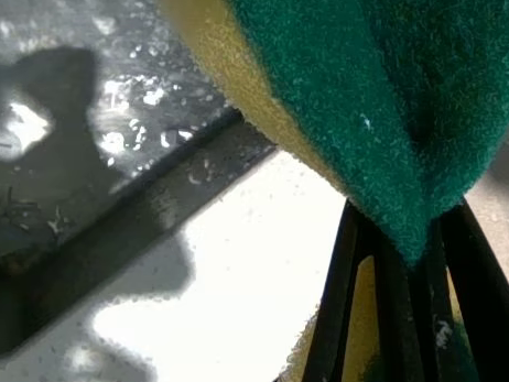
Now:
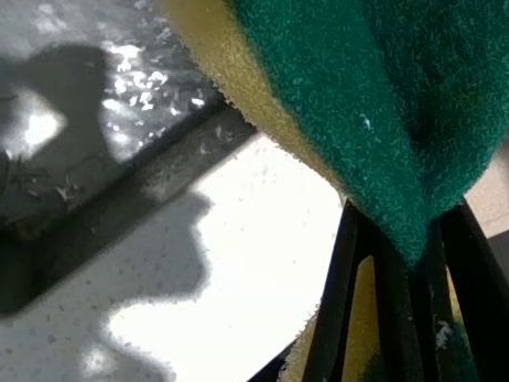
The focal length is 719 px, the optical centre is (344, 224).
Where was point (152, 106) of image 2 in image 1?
[142, 139]
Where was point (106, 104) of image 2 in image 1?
[97, 137]
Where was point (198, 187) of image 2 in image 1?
[184, 231]
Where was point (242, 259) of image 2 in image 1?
[230, 296]
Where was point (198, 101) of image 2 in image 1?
[187, 134]
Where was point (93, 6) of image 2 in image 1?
[82, 43]
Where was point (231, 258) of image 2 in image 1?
[219, 295]
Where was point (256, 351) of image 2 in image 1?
out of view
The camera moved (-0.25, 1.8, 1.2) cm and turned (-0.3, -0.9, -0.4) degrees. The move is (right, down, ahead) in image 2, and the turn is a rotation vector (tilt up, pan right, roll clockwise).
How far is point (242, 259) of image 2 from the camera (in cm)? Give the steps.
Match in image 1: (230, 296)
Lens distortion: small
Corrected for the turn = (230, 296) rotated by (0.3, 0.9, 0.4) degrees = (241, 291)
Disparity in y = 291 - 259 = 32 px
Pixels from centre = 291 - 224 = 67 px
Depth = (focal length * move down - pixels from centre * move ahead) / disparity = (719 * 1.8 - 67 * 1.2) / 32 = (1294.2 - 80.4) / 32 = 1213.8 / 32 = 37.9 cm
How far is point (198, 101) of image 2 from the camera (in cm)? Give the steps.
Match in image 1: (187, 134)
Lens distortion: small
Corrected for the turn = (187, 134) rotated by (0.3, 0.9, 0.4) degrees = (199, 129)
Disparity in y = 129 - 101 = 28 px
Pixels from centre = 129 - 224 = -95 px
Depth = (focal length * move down - pixels from centre * move ahead) / disparity = (719 * 1.8 - (-95) * 1.2) / 28 = (1294.2 - (-114)) / 28 = 1408.2 / 28 = 50.3 cm
